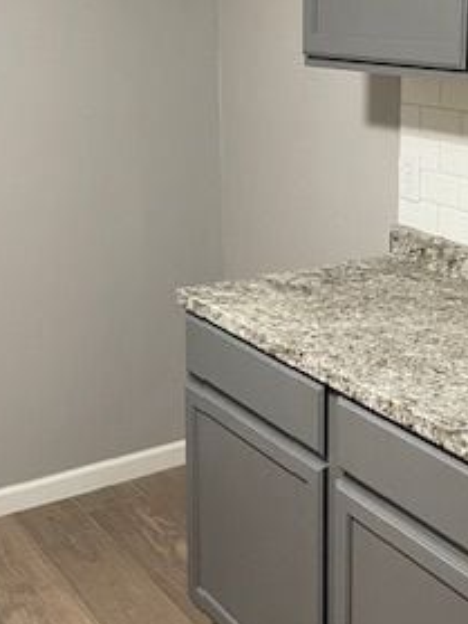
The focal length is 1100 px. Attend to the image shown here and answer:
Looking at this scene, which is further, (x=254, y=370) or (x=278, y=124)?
(x=278, y=124)

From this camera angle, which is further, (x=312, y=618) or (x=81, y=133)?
(x=81, y=133)

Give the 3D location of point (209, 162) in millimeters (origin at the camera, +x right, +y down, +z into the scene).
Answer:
(-82, -500, 3637)

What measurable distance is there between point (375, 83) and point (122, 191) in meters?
0.98

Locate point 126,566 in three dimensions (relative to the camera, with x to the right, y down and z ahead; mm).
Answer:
(-300, 715, 3211)

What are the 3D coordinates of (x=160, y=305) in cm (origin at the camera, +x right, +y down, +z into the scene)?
(-24, -3, 368)

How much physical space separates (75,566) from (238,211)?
1217mm

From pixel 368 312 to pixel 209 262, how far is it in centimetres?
139

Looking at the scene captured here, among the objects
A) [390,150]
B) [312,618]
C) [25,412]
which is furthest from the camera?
[25,412]

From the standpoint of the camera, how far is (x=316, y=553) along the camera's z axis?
226 centimetres

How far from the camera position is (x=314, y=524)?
225 centimetres

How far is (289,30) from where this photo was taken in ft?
10.4

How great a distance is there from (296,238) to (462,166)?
2.66 ft

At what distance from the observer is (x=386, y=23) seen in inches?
89.6

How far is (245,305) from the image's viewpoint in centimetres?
247

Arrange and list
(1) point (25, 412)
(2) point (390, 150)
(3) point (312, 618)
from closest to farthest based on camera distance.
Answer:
(3) point (312, 618)
(2) point (390, 150)
(1) point (25, 412)

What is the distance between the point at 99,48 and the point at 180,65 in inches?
11.2

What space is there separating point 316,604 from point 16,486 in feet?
5.00

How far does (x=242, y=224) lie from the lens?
3.62 meters

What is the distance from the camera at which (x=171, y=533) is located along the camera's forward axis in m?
3.38

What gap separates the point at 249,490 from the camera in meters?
2.47

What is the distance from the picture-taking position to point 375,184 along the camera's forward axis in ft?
9.71
